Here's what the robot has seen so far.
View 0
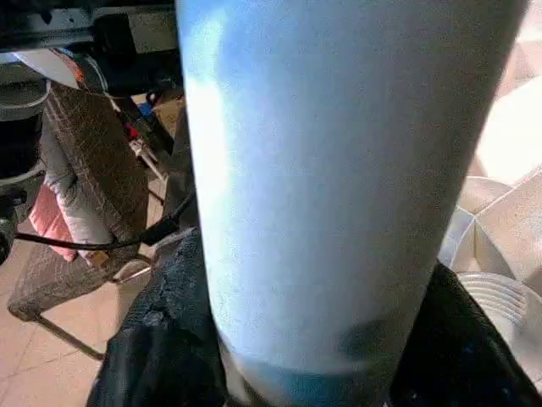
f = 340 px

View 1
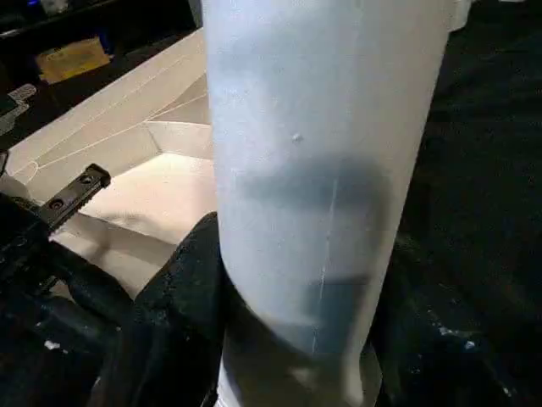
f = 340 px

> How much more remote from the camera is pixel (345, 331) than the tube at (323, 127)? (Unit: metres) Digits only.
0.021
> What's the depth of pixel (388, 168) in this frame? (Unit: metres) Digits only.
0.065
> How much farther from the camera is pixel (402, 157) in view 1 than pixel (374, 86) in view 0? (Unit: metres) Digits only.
0.025
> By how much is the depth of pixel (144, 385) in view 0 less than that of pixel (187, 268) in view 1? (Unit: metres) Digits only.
0.025
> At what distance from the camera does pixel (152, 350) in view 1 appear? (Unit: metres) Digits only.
0.061
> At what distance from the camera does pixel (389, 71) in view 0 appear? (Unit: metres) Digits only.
0.039
